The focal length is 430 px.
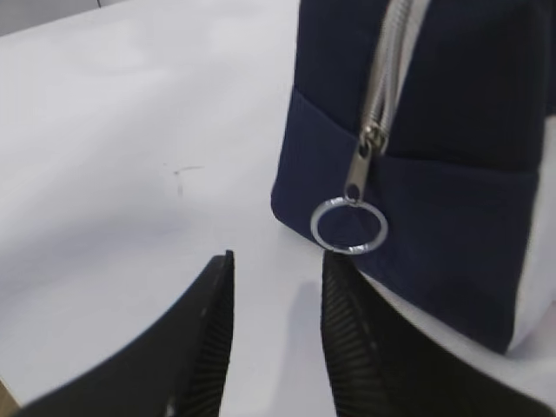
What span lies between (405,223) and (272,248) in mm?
99

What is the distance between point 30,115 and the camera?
0.380m

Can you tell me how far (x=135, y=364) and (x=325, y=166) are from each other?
4.84 inches

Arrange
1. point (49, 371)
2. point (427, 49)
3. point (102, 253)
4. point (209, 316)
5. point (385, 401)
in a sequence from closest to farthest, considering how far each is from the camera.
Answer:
1. point (385, 401)
2. point (209, 316)
3. point (427, 49)
4. point (49, 371)
5. point (102, 253)

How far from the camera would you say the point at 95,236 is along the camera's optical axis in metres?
0.255

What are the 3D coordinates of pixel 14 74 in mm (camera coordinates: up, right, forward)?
(126, -283, 458)

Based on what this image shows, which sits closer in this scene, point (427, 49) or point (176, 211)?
point (427, 49)

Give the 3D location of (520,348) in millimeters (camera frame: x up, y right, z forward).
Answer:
(-71, 109, 195)

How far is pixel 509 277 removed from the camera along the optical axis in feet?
0.508

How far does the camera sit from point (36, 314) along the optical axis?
21.7 centimetres

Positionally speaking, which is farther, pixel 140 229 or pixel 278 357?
pixel 140 229

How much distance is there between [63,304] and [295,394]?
0.127 meters

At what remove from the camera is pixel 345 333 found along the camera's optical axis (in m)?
0.091

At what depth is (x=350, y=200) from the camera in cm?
16.2

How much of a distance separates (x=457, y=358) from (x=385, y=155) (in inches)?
3.32

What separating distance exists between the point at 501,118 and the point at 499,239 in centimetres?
4.7

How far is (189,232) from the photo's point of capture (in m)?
0.254

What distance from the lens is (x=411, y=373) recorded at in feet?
0.217

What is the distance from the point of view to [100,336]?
208 mm

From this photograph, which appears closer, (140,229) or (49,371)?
(49,371)

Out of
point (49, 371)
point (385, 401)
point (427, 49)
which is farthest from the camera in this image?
point (49, 371)

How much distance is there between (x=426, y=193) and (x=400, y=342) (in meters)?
0.083

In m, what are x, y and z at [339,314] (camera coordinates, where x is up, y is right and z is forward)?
(-0.028, 0.013, 0.097)
